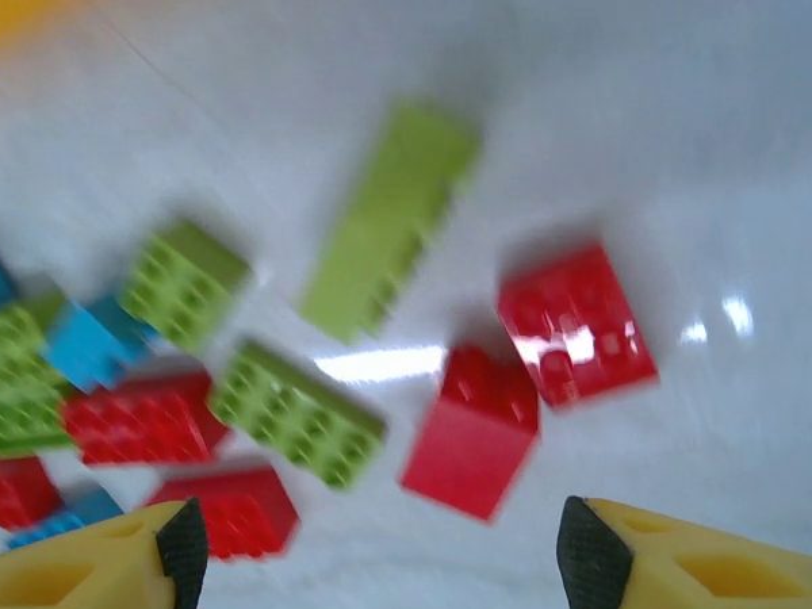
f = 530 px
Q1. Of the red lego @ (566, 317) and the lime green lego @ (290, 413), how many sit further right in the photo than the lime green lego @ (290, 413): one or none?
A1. one

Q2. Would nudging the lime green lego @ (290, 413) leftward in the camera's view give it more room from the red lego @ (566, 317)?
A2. yes

